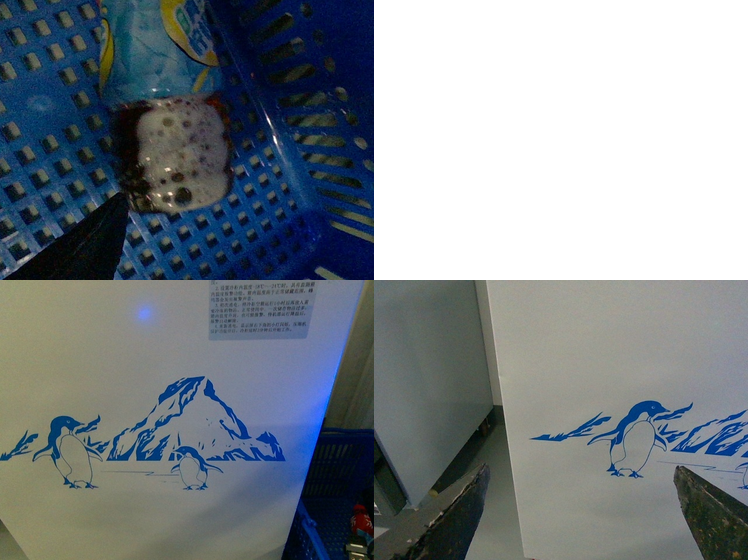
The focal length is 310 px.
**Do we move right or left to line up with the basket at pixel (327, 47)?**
Right

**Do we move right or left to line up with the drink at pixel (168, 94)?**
Left

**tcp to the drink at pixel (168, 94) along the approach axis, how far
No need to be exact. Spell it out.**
Fifty-two millimetres

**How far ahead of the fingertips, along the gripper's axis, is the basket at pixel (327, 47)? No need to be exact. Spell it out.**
Seventy-seven millimetres

